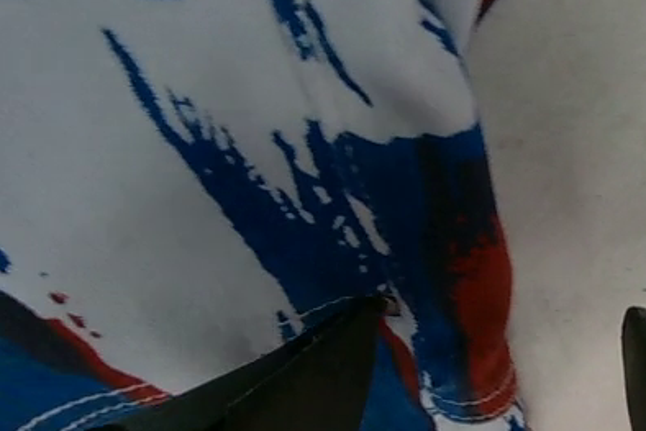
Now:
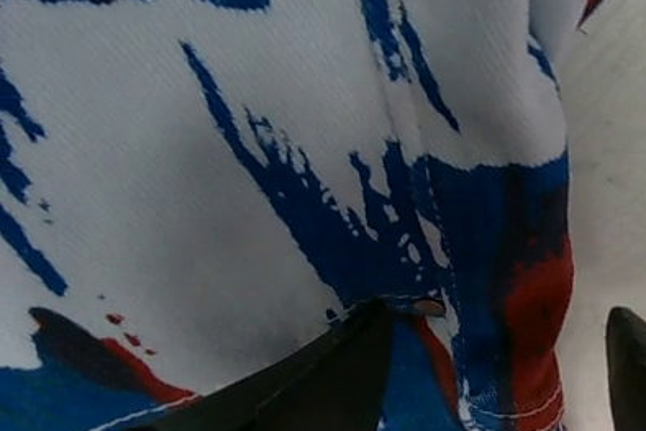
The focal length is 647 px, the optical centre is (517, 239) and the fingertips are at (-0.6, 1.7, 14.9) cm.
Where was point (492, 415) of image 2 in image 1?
[455, 404]
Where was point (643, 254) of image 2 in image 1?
[577, 228]
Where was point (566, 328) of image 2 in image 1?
[511, 304]
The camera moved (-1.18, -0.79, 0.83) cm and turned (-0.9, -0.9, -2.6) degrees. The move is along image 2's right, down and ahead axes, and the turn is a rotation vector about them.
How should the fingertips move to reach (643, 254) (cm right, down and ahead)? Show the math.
Same point in image 1: (577, 228)
Lens distortion: small
Without the rotation = (577, 228) rotated by (0.9, 0.9, 2.6) degrees = (588, 221)
Shift in x = 588 − 643 = -55 px
Pixels from centre = 588 − 517 = 71 px
Depth = (focal length × move right − pixels from centre × move ahead) ÷ shift = (647 × (-1.18) − 71 × 0.83) ÷ (-55) = (-763.46 − 58.93) ÷ (-55) = -822.39 ÷ (-55) = 15.0 cm
Right of the camera = (x − centre x) × depth ÷ focal length = (643 − 517) × 15.0 ÷ 647 = 2.9 cm
Down from the camera = (y − centre y) × depth ÷ focal length = (254 − 239) × 15.0 ÷ 647 = 0.3 cm
From the fingertips = (right, down, depth) − fingertips = (2.9, 0.3, 15.0) − (-0.6, 1.7, 14.9) = (3.5, -1.4, 0.1) cm
If I closed now, would that point be between the fingertips? maybe
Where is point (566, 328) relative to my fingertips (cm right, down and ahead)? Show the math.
Same point in image 1: (511, 304)
Lens distortion: small
Without the rotation = (511, 304) rotated by (0.9, 0.9, 2.6) degrees = (518, 294)
Shift in x = 518 − 566 = -48 px
Pixels from centre = 518 − 517 = 1 px
Depth = (focal length × move right − pixels from centre × move ahead) ÷ shift = (647 × (-1.18) − 1 × 0.83) ÷ (-48) = (-763.46 − 0.83) ÷ (-48) = -764.29 ÷ (-48) = 15.9 cm
Right of the camera = (x − centre x) × depth ÷ focal length = (566 − 517) × 15.9 ÷ 647 = 1.2 cm
Down from the camera = (y − centre y) × depth ÷ focal length = (328 − 239) × 15.9 ÷ 647 = 2.2 cm
From the fingertips = (right, down, depth) − fingertips = (1.2, 2.2, 15.9) − (-0.6, 1.7, 14.9) = (1.8, 0.5, 1.0) cm
If I closed now, would that point be between the fingertips? maybe
